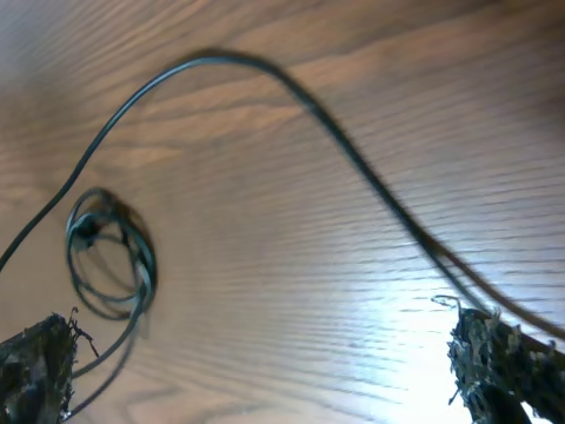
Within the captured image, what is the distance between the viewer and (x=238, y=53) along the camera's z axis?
21.5cm

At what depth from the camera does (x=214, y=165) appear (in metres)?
0.239

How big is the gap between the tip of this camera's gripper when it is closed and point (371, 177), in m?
0.120

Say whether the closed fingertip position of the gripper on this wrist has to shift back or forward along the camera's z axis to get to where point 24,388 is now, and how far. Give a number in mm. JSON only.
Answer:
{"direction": "back", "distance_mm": 22}

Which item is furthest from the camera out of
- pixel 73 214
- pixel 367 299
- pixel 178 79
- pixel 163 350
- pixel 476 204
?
pixel 73 214

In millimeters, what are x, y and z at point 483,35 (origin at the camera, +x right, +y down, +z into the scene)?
(80, -70, 157)

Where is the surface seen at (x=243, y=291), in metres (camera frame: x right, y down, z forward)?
(-0.026, 0.052, 0.248)

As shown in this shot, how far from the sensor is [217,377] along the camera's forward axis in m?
0.277

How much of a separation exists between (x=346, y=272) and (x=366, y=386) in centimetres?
6.6

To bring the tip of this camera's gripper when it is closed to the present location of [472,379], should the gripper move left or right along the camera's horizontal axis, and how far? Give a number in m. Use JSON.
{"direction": "right", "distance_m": 0.050}

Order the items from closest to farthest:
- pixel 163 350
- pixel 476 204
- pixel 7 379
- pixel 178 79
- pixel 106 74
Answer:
pixel 7 379 → pixel 476 204 → pixel 178 79 → pixel 106 74 → pixel 163 350

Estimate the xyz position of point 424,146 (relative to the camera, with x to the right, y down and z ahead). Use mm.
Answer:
(63, -29, 176)

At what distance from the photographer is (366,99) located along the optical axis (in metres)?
0.184

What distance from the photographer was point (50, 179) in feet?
1.136

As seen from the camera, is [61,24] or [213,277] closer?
[213,277]

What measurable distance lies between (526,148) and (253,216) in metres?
0.139

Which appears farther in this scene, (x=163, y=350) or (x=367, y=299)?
(x=163, y=350)

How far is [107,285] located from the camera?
328mm

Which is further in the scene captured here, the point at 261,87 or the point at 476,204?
the point at 261,87

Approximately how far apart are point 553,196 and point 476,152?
0.032 m

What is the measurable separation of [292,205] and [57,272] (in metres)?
0.290

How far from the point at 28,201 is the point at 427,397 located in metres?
0.395

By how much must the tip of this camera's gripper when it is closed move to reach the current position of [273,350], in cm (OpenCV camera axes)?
(0.1, 5.4, 14.9)

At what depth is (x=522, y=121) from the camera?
156 millimetres

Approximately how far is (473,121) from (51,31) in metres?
0.327

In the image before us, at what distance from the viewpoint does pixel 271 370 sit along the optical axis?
248 mm

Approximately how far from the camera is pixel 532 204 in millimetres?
159
